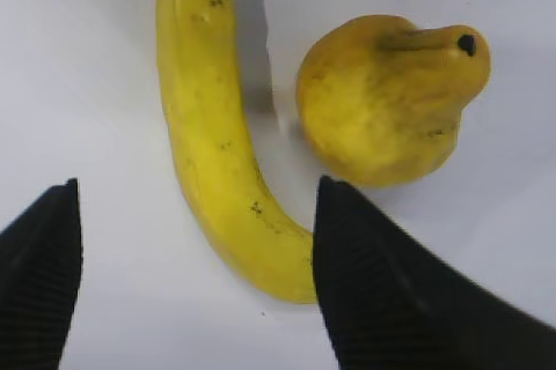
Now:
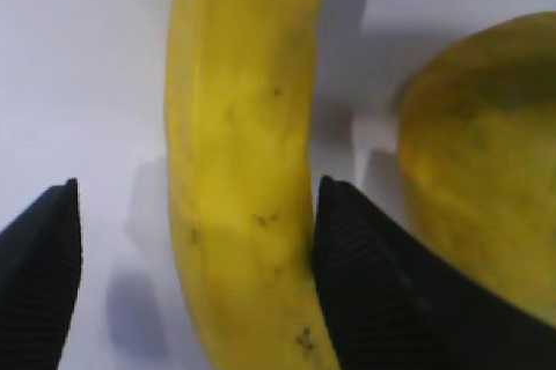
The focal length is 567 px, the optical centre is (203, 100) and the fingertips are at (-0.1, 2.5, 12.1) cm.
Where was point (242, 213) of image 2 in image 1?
[212, 145]
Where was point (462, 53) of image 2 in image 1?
[317, 47]
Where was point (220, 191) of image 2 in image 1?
[197, 131]
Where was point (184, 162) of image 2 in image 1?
[178, 124]
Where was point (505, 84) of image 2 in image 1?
[338, 57]
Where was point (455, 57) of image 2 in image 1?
[314, 49]
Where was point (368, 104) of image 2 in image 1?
[281, 88]
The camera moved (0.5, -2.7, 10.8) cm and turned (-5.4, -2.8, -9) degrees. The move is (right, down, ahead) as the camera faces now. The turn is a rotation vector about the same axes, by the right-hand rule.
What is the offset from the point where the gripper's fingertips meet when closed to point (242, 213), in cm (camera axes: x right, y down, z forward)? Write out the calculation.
Match in image 1: (212, 145)
Lens distortion: small
With the camera's turn undone = (212, 145) rotated by (5.4, 2.8, 9) degrees = (237, 95)
Shift in y = 95 - 213 = -118 px
Pixels from centre = 95 - 100 = -5 px
Depth = (focal length * move down - pixels from centre * move ahead) / shift = (567 * (-2.7) - (-5) * 10.8) / (-118) = (-1530.9 - (-54)) / (-118) = -1476.9 / (-118) = 12.5 cm
Right of the camera = (x - centre x) * depth / focal length = (242 - 203) * 12.5 / 567 = 0.9 cm
Down from the camera = (y - centre y) * depth / focal length = (213 - 100) * 12.5 / 567 = 2.5 cm
From the fingertips = (right, down, depth) - fingertips = (0.9, 2.5, 12.5) - (-0.1, 2.5, 12.1) = (1.0, 0.0, 0.4) cm
Between the fingers? yes
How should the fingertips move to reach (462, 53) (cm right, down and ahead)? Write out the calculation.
Match in image 1: (317, 47)
Lens distortion: small
With the camera's turn undone = (317, 47) rotated by (5.4, 2.8, 9) degrees = (359, 13)
Shift in x = 359 - 462 = -103 px
Pixels from centre = 359 - 203 = 156 px
Depth = (focal length * move right - pixels from centre * move ahead) / shift = (567 * 0.5 - 156 * 10.8) / (-103) = (283.5 - 1684.8) / (-103) = -1401.3 / (-103) = 13.6 cm
Right of the camera = (x - centre x) * depth / focal length = (462 - 203) * 13.6 / 567 = 6.2 cm
Down from the camera = (y - centre y) * depth / focal length = (53 - 100) * 13.6 / 567 = -1.1 cm
From the fingertips = (right, down, depth) - fingertips = (6.2, -1.1, 13.6) - (-0.1, 2.5, 12.1) = (6.3, -3.6, 1.5) cm
Between the fingers? no
